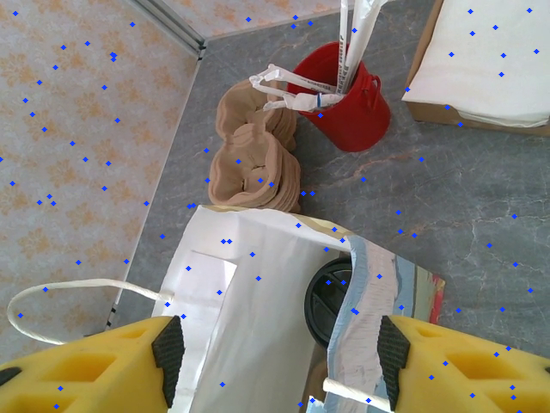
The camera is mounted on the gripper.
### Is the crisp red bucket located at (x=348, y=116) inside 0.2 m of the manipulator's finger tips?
Nope

